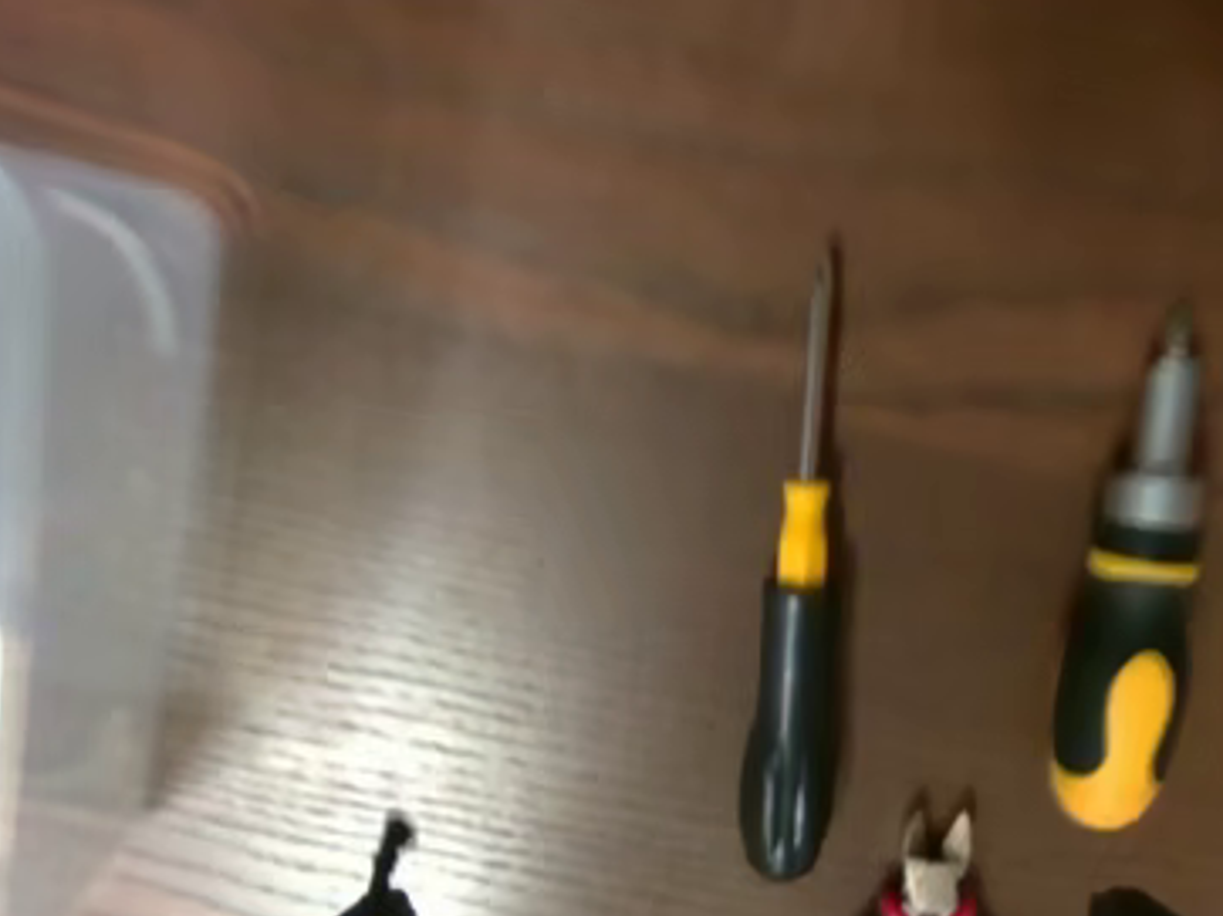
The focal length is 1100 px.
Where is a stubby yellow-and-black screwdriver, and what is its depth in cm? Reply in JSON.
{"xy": [1130, 633], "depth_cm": 24.8}
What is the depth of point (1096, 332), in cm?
25.4
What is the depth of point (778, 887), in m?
0.294
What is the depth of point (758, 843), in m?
0.268
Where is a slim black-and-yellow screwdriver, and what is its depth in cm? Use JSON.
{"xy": [792, 654], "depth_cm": 25.7}
